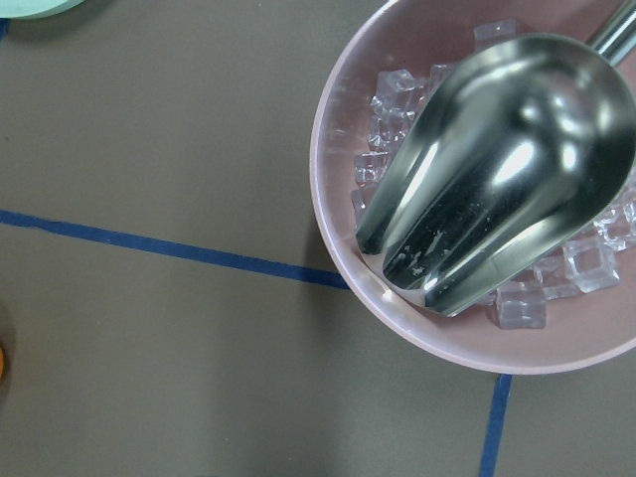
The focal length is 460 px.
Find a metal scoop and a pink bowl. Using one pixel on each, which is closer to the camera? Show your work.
Metal scoop: pixel (518, 151), depth ≈ 22.8 cm
Pink bowl: pixel (411, 35), depth ≈ 25.7 cm
Comparison: 22.8 < 25.7
Answer: metal scoop
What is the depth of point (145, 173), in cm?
33.0
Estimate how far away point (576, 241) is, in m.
0.262
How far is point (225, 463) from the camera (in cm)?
32.3
